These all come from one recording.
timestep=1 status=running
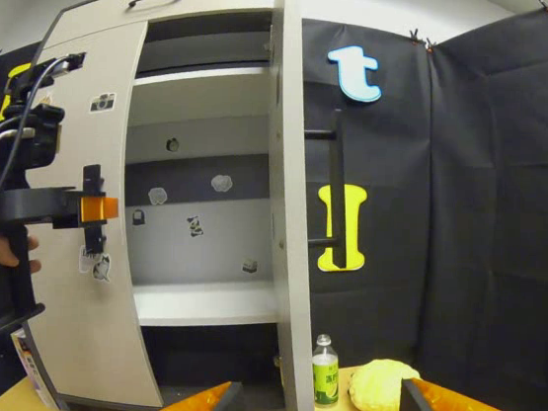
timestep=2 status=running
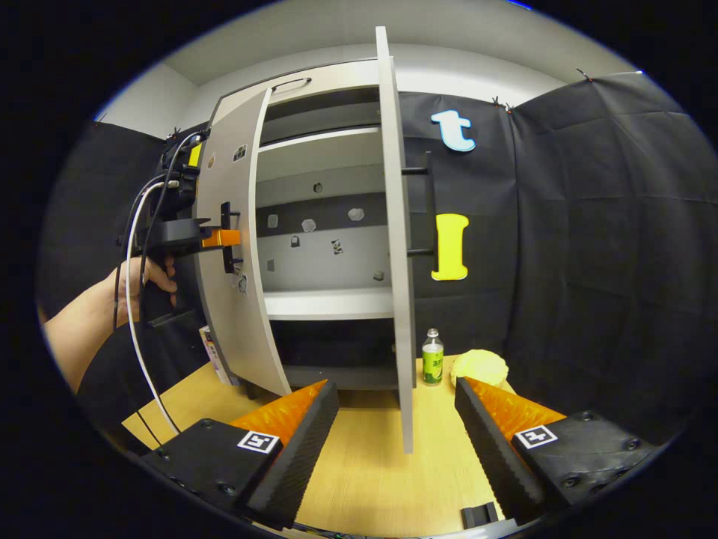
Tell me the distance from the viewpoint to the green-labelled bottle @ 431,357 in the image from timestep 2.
624 millimeters
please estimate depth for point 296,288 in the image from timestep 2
827 millimeters
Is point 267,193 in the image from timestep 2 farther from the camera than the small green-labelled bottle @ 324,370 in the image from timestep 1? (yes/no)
Yes
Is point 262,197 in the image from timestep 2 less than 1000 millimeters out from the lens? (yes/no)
Yes
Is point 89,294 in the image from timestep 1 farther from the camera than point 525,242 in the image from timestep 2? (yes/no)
No
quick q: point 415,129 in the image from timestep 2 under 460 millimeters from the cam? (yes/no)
No
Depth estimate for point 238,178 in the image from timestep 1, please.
781 millimeters
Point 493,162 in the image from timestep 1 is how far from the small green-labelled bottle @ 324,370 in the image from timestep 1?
809 millimeters
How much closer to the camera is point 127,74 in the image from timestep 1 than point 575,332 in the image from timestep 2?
108 millimeters
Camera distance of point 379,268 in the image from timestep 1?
906 millimeters
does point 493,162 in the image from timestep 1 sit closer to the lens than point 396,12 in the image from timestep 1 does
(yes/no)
Yes
